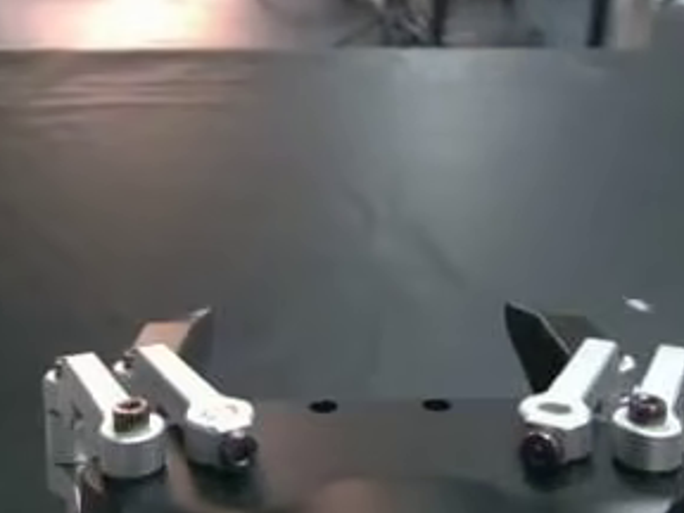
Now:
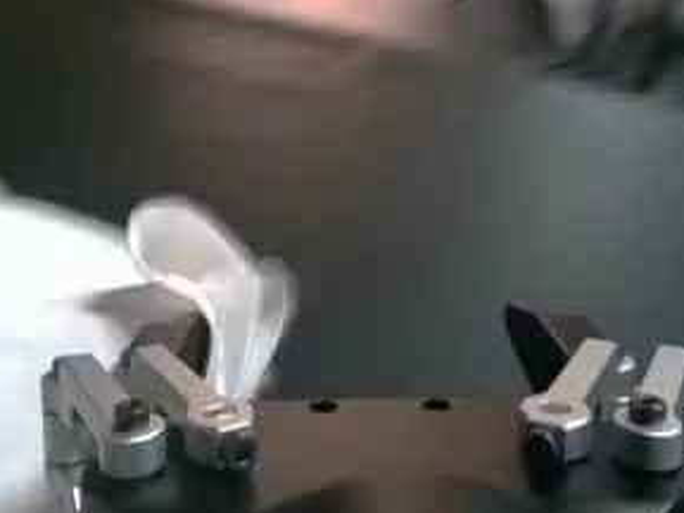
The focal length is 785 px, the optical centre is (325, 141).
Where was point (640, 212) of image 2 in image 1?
[236, 137]
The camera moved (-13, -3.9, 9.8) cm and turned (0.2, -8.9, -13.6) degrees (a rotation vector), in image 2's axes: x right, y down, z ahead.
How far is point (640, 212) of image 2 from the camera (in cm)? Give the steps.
Same point in image 1: (236, 137)
Lens distortion: small
With the camera's turn undone = (236, 137) rotated by (-0.2, 8.9, 13.6) degrees = (360, 133)
Disparity in x = 360 - 640 = -280 px
Pixels from centre = 360 - 325 = 35 px
Depth = (focal length · move right - pixels from centre · move ahead) / disparity = (785 · (-13) - 35 · 9.8) / (-280) = (-10205 - 343) / (-280) = -10548 / (-280) = 37.7 cm
